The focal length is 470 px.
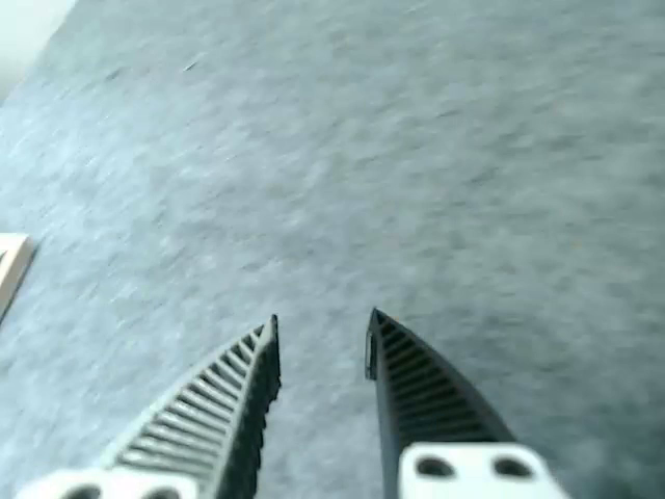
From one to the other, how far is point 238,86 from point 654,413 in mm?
247

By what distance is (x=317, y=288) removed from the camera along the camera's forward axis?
196 mm

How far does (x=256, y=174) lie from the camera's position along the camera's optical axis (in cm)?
23.7

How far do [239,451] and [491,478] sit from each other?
0.044m

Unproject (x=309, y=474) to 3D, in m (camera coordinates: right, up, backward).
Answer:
(-0.008, -0.077, -0.164)

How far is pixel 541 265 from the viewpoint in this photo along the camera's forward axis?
0.557 feet

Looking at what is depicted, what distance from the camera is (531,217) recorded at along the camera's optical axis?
0.179 meters

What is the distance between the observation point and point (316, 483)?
16.2cm

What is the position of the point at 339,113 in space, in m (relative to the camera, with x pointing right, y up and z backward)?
(0.004, 0.070, -0.237)

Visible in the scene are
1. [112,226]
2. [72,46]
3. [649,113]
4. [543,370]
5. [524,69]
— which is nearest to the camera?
[543,370]

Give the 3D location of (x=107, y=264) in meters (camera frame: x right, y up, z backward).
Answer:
(-0.115, -0.006, -0.243)

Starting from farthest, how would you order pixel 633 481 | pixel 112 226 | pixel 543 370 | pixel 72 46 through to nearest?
pixel 72 46 → pixel 112 226 → pixel 543 370 → pixel 633 481

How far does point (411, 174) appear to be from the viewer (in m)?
0.206

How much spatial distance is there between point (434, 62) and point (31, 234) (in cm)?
24.4

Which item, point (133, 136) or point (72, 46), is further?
point (72, 46)

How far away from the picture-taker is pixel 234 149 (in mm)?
251

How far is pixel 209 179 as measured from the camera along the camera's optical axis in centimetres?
24.7

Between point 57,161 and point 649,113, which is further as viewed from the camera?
point 57,161

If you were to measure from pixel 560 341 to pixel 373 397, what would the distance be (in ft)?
0.217

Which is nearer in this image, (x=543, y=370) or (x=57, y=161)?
(x=543, y=370)

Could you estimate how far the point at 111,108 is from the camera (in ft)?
1.000

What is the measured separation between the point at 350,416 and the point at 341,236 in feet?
0.245

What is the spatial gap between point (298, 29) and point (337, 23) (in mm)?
24
